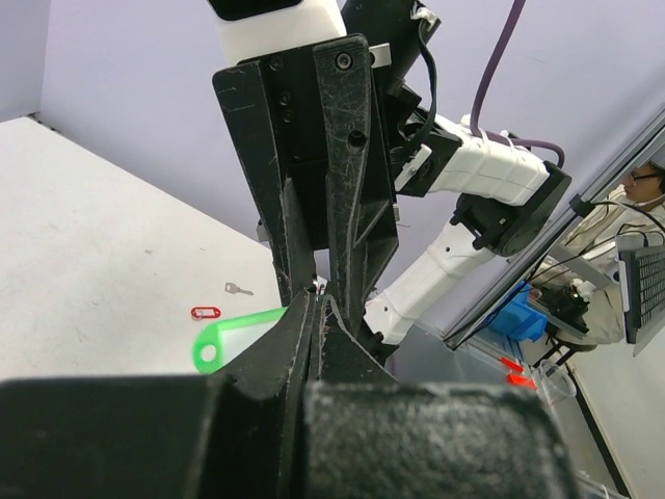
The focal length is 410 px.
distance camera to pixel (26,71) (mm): 786
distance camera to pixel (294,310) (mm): 122
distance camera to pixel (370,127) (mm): 186
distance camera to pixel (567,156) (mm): 716
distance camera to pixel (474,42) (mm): 654
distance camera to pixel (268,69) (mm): 180
